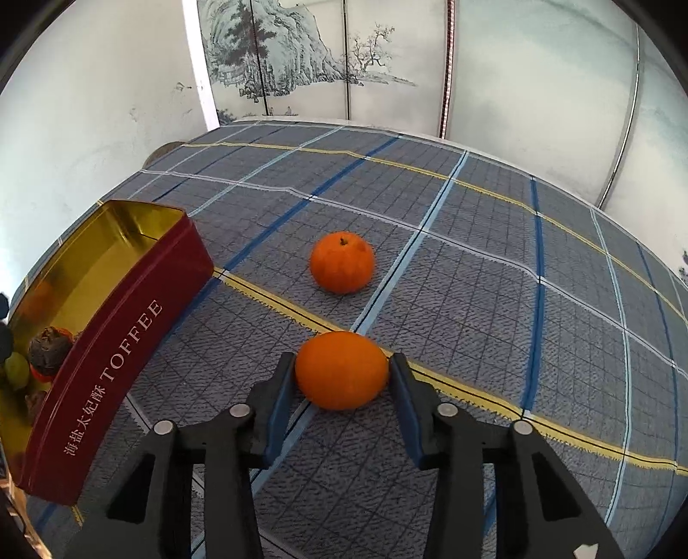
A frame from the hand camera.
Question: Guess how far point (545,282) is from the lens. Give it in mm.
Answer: 155

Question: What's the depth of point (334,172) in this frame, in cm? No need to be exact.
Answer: 26

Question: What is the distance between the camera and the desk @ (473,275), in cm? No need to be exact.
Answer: 16

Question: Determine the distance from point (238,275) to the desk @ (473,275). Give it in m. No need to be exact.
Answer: 0.16

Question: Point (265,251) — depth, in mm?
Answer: 184

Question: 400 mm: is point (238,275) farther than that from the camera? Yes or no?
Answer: No

